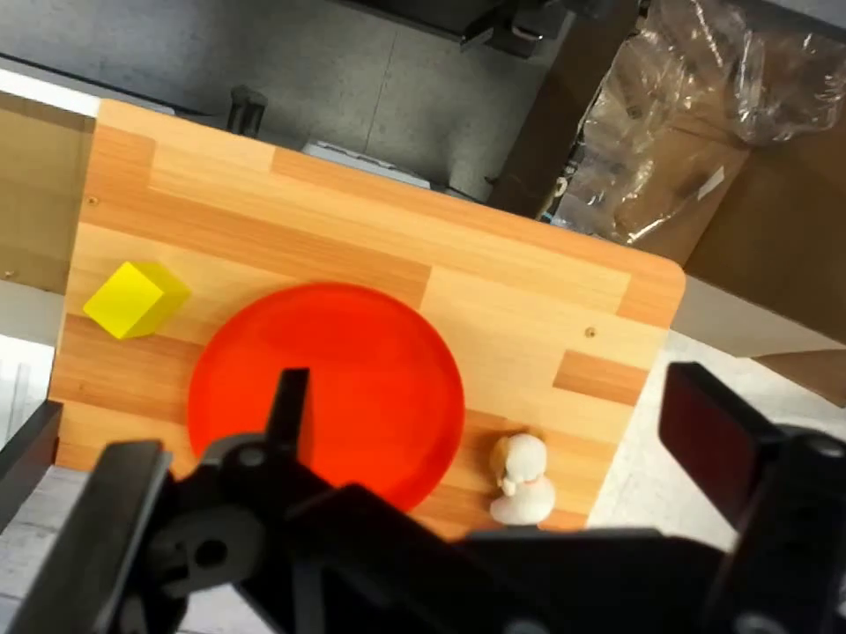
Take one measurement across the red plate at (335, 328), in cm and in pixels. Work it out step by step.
Real span ≈ 18.1 cm
Edge pixels: (205, 351), (463, 419)
Span in pixels = sqrt((463 - 205)^2 + (419 - 351)^2) = 267 px
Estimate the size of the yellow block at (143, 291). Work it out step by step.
Real span ≈ 5.1 cm
Edge pixels: (108, 331), (165, 268)
Span in pixels = sqrt((165 - 108)^2 + (331 - 268)^2) = 85 px
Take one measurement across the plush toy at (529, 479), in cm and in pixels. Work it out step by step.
Real span ≈ 3.8 cm
Edge pixels: (497, 479), (548, 479)
Span in pixels = 548 - 497 = 51 px
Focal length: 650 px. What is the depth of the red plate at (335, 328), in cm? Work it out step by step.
Depth = focal length * real span / span in pixels = 650 * 18.1 / 267 = 44.1 cm
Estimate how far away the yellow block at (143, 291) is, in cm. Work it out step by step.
Depth = focal length * real span / span in pixels = 650 * 5.1 / 85 = 39.0 cm
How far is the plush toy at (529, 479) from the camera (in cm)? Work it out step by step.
Depth = focal length * real span / span in pixels = 650 * 3.8 / 51 = 48.4 cm
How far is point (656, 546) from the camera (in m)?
0.094
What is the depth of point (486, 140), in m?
0.954
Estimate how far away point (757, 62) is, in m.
0.889
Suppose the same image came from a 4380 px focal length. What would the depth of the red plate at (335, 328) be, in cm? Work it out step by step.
Depth = focal length * real span / span in pixels = 4380 * 18.1 / 267 = 296.9 cm
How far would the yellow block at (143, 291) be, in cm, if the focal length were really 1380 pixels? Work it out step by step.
Depth = focal length * real span / span in pixels = 1380 * 5.1 / 85 = 82.8 cm
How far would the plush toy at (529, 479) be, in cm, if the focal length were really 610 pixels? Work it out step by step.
Depth = focal length * real span / span in pixels = 610 * 3.8 / 51 = 45.5 cm
